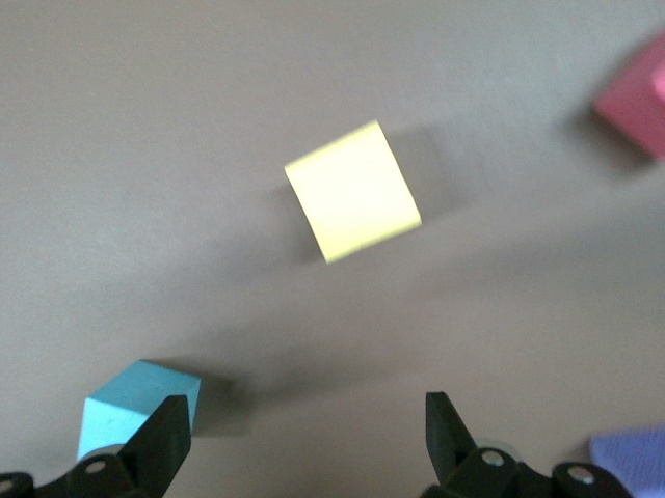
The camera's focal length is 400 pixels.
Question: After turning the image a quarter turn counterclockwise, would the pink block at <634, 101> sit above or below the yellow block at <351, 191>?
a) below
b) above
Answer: b

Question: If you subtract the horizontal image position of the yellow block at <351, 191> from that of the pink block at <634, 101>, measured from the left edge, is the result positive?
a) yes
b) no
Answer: a

